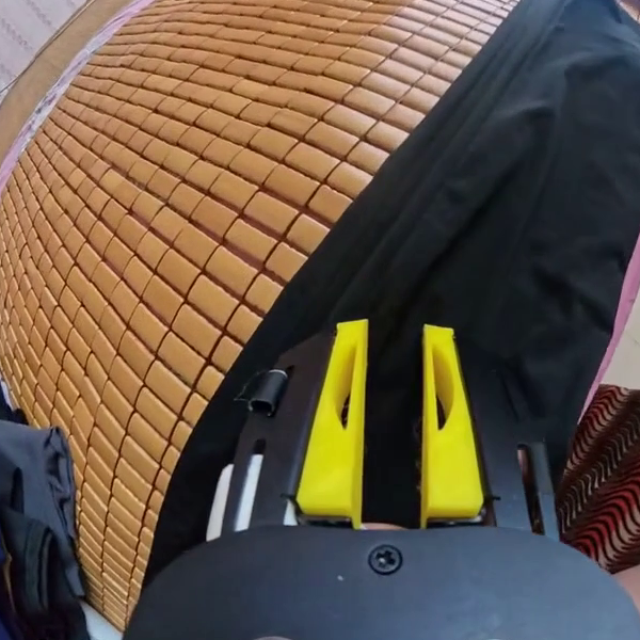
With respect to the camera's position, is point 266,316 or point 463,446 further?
point 266,316

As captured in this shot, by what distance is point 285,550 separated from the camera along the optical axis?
0.049m

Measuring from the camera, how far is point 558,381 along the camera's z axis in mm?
147

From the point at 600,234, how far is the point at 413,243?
5.66 inches

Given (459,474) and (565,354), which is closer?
(459,474)

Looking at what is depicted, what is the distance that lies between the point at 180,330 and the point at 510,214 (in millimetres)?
249

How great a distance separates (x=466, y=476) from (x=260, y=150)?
0.842 feet

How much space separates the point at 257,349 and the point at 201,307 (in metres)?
0.059

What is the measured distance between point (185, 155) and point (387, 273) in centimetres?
22.3

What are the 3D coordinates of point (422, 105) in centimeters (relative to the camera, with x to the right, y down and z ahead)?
(7.5, -18.0, 20.1)

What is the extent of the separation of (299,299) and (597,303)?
0.202 metres

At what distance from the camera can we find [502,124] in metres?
0.172

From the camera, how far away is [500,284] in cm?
16.2

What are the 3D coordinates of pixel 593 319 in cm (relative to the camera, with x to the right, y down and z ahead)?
(17.9, -0.1, 14.3)

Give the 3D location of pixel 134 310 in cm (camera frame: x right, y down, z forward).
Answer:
(-15.8, -0.8, 23.6)

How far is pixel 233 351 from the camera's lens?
0.210 meters

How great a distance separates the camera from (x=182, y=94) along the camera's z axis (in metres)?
0.267

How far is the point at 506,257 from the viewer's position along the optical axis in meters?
0.162

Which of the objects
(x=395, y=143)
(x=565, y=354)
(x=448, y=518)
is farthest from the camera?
(x=395, y=143)

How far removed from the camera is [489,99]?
17.9 centimetres

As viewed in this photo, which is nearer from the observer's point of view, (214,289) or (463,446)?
(463,446)

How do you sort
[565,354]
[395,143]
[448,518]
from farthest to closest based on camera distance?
1. [395,143]
2. [565,354]
3. [448,518]

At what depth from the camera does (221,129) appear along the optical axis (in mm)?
243
